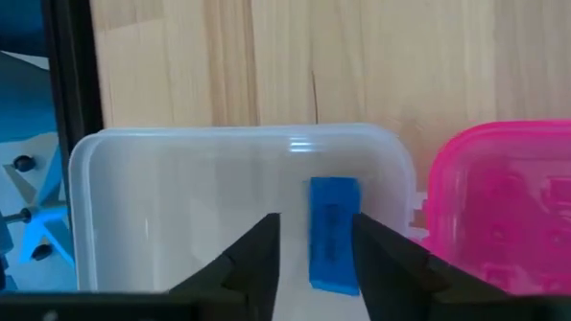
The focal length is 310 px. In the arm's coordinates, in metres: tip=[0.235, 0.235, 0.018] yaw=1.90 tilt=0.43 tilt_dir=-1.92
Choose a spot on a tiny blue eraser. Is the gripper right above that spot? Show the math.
Tiny blue eraser: at (332, 234)
Where the gripper would land: (326, 216)
Offset right in the image ≈ 0.002 m
Offset up in the image ≈ -0.007 m
Image right, in the arm's axes = (cos(yaw), sin(yaw)) = (cos(1.90), sin(1.90)) = (-0.323, 0.946)
Image up, in the arm's axes = (-sin(yaw), cos(yaw)) = (-0.946, -0.323)
Move = offset right * image right + offset up * image up = 0.002 * (-0.323, 0.946) + (-0.007) * (-0.946, -0.323) = (0.006, 0.004) m
Target = tip + move = (0.235, 0.235) + (0.006, 0.004) = (0.241, 0.239) m
Distance to move = sqrt(0.006^2 + 0.004^2) = 0.007 m
Lined up (within 0.02 m)? 0.007 < 0.02, so yes
